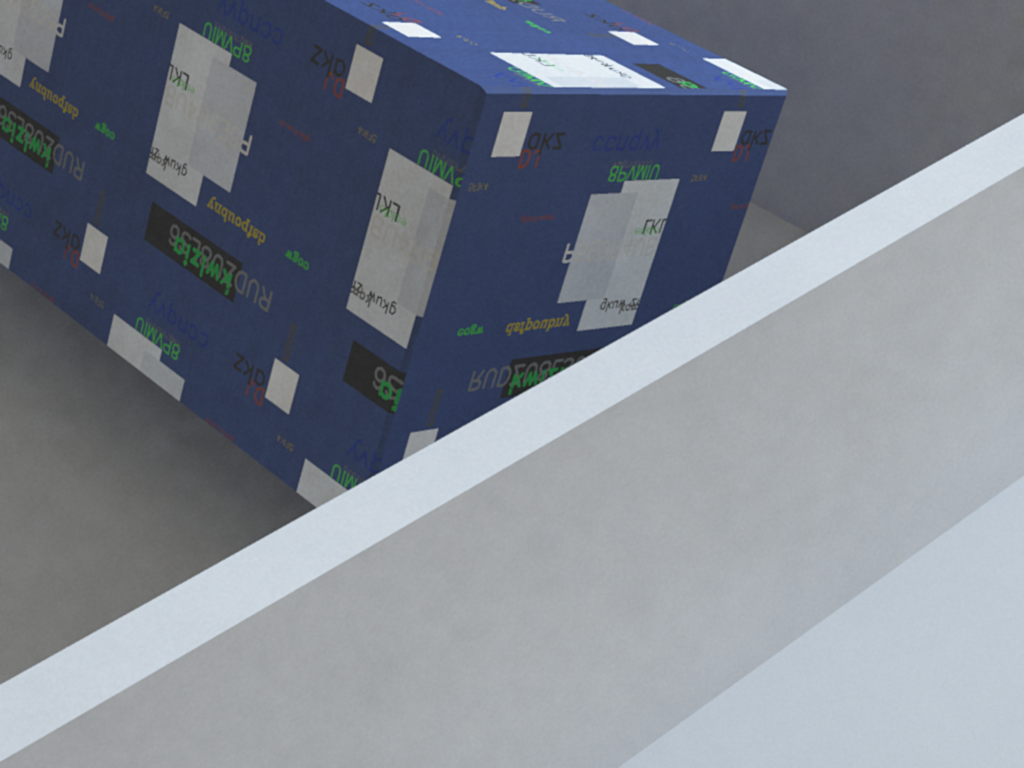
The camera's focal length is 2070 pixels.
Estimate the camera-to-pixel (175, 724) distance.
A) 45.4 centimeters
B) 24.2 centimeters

B

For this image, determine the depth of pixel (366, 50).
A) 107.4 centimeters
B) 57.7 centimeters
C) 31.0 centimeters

C

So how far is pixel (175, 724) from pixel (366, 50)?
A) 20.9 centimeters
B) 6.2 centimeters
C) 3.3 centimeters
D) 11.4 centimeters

D

